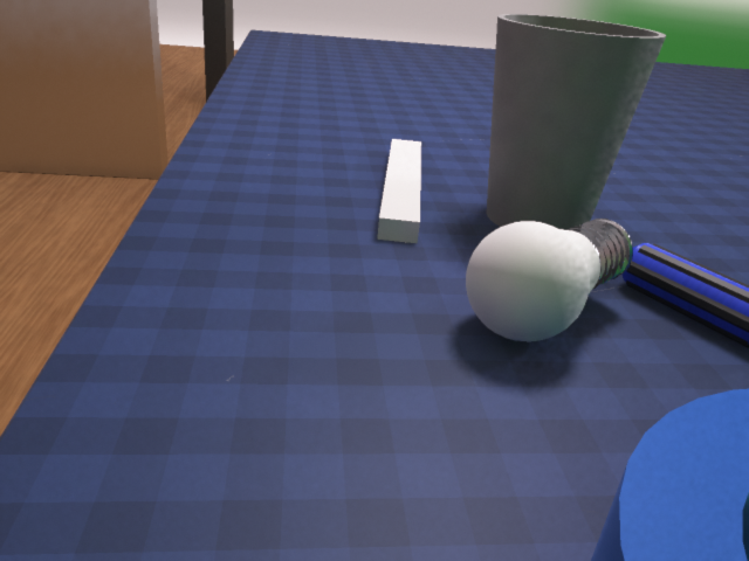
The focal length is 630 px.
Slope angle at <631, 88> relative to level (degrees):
83 degrees
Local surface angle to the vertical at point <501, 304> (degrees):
1 degree
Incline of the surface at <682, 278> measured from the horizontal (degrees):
53 degrees
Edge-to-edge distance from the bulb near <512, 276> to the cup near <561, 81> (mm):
43 millimeters
